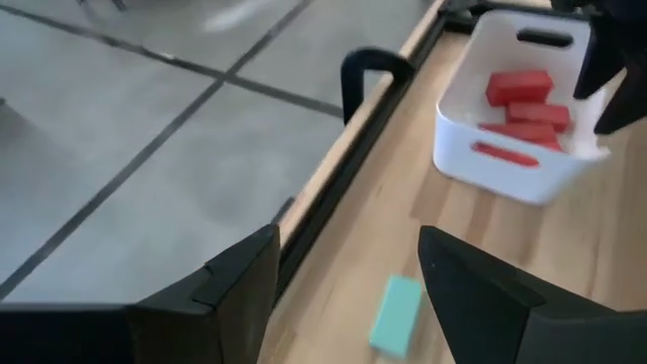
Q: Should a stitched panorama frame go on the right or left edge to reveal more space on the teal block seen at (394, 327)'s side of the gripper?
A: right
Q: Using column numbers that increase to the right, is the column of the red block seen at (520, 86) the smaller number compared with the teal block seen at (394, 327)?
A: no
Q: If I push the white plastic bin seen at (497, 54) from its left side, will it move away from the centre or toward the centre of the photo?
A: away from the centre
